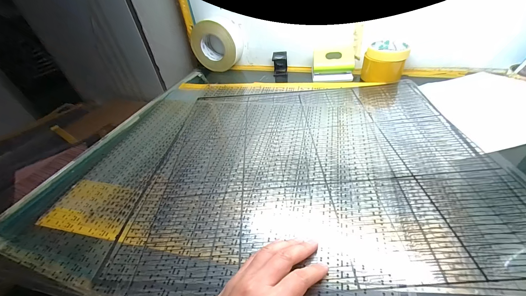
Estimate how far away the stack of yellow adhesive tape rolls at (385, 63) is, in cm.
54.4
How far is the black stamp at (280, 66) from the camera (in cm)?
64.9
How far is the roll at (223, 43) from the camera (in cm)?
67.6
